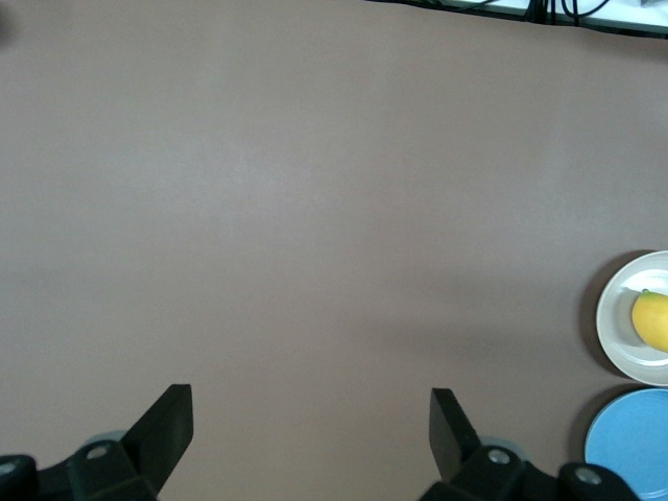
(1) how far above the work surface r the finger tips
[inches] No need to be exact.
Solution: 18
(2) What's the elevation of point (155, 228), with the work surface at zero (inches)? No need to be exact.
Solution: 0
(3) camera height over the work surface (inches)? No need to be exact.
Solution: 24
